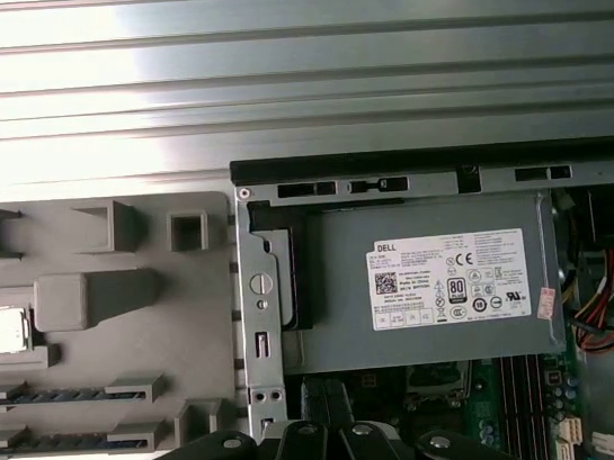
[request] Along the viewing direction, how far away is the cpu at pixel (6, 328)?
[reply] 13.4 inches
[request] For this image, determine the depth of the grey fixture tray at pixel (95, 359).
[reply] 14.0 inches
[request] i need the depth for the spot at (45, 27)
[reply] 14.8 inches
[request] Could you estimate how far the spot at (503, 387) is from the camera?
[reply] 13.8 inches
